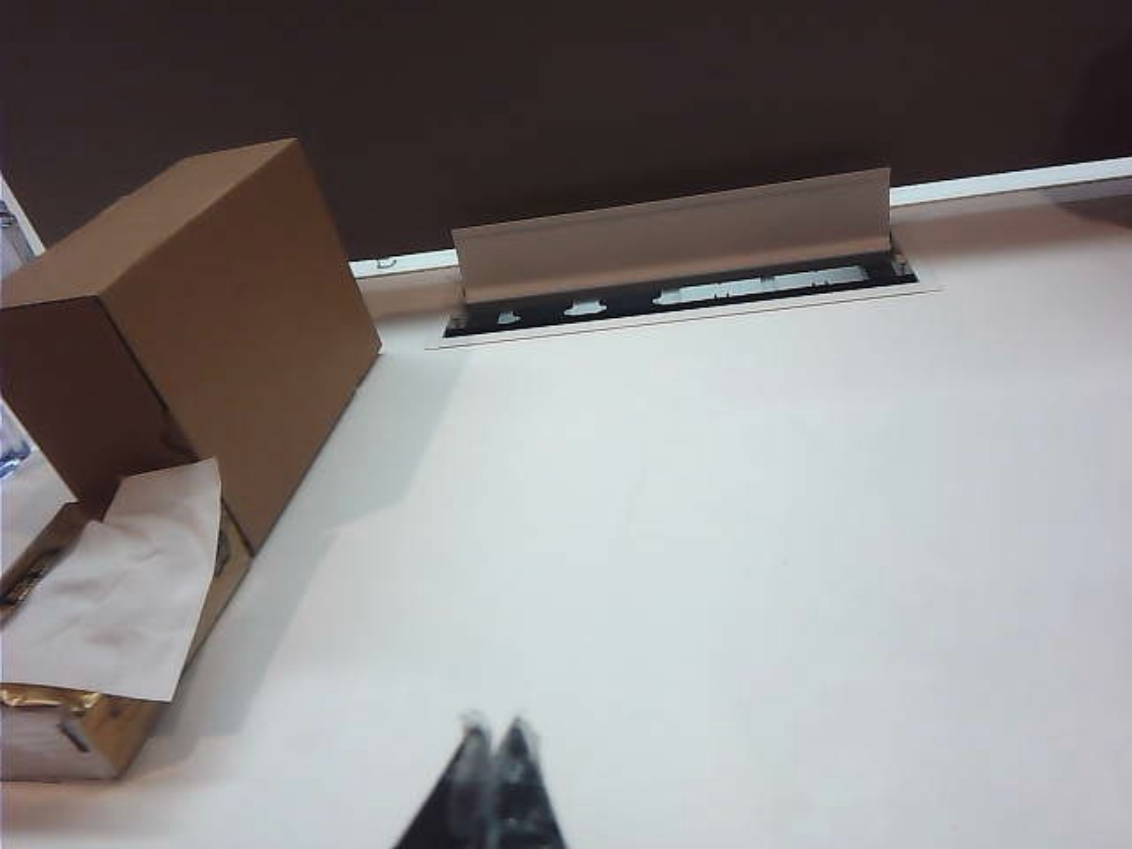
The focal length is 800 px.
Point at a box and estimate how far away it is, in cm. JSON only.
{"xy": [195, 326], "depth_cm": 43.8}
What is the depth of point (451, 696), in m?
0.37
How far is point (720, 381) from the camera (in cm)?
54.5
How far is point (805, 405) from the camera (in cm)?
50.6
